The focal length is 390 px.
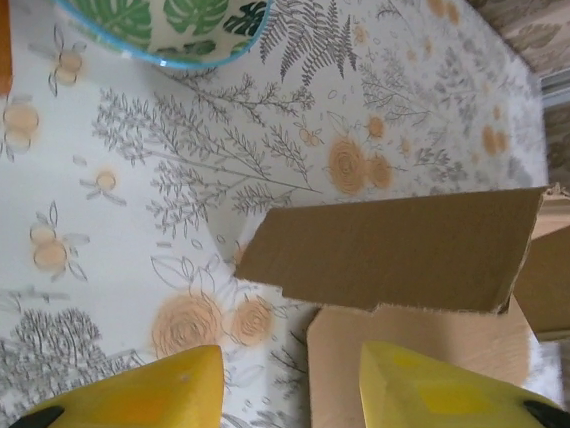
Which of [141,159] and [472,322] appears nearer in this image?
[141,159]

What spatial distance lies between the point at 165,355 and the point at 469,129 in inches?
16.39

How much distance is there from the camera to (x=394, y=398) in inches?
2.56

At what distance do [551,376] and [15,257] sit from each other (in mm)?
659

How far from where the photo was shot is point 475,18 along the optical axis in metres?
0.504

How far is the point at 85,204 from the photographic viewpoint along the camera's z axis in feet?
0.598

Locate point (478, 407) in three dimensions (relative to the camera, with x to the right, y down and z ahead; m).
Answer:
(0.033, 0.033, 0.065)

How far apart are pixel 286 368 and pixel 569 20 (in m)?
0.611

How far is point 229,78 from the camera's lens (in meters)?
0.243

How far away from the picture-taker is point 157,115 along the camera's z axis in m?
0.210

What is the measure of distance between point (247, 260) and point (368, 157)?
15.3 centimetres

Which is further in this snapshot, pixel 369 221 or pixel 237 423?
pixel 237 423

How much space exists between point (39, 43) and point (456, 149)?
394 millimetres

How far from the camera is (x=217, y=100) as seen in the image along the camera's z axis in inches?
9.29

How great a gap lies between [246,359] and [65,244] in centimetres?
11.8

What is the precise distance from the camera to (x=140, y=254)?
0.196 m

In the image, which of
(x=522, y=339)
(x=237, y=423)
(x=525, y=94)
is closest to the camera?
(x=237, y=423)

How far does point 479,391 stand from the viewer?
67 mm

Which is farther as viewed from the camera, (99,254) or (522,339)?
(522,339)

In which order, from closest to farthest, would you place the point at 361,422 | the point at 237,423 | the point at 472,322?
the point at 237,423
the point at 361,422
the point at 472,322

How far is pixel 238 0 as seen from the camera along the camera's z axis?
0.201 meters

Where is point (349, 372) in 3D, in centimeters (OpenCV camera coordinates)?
(4.7, 11.5, 27.9)

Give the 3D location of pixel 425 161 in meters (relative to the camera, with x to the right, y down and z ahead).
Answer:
(0.139, -0.052, 0.384)
